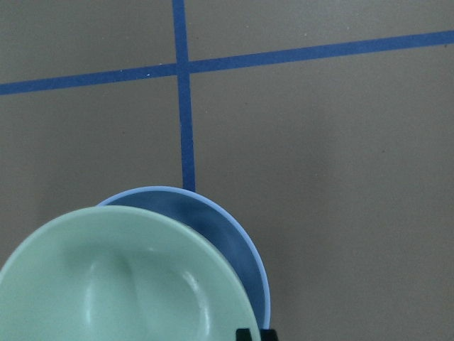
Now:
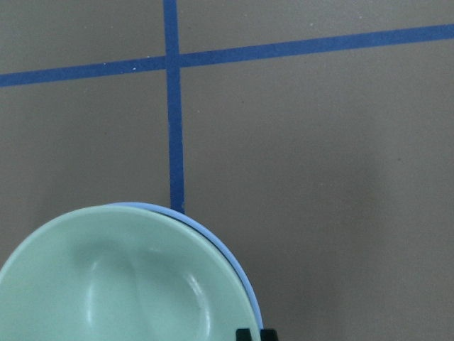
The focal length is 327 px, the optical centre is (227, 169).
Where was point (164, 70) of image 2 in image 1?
[176, 76]
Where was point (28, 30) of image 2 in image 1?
[50, 40]
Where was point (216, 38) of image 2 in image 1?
[221, 47]
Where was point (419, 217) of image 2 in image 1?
[401, 202]
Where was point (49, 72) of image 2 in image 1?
[70, 79]
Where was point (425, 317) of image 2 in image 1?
[408, 288]
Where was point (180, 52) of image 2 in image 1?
[189, 60]
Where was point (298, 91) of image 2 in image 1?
[294, 93]
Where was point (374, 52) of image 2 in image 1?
[361, 59]
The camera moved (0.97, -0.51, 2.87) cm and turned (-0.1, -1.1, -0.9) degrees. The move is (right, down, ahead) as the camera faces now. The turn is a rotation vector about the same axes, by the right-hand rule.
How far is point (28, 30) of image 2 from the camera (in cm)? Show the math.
In image 1: (50, 40)
Lens distortion: small
Without the rotation = (50, 40) rotated by (0.1, 1.1, 0.9) degrees = (60, 38)
Shift in x = 60 - 28 = 32 px
Pixels from centre = 60 - 227 = -167 px
Depth = (focal length * move right - pixels from centre * move ahead) / shift = (327 * 0.97 - (-167) * 2.87) / 32 = (317.19 - (-479.29)) / 32 = 796.48 / 32 = 24.9 cm
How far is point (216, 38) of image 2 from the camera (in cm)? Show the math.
In image 1: (221, 47)
Lens distortion: small
Without the rotation = (221, 47) rotated by (0.1, 1.1, 0.9) degrees = (229, 46)
Shift in x = 229 - 216 = 13 px
Pixels from centre = 229 - 227 = 2 px
Depth = (focal length * move right - pixels from centre * move ahead) / shift = (327 * 0.97 - 2 * 2.87) / 13 = (317.19 - 5.74) / 13 = 311.45 / 13 = 24.0 cm
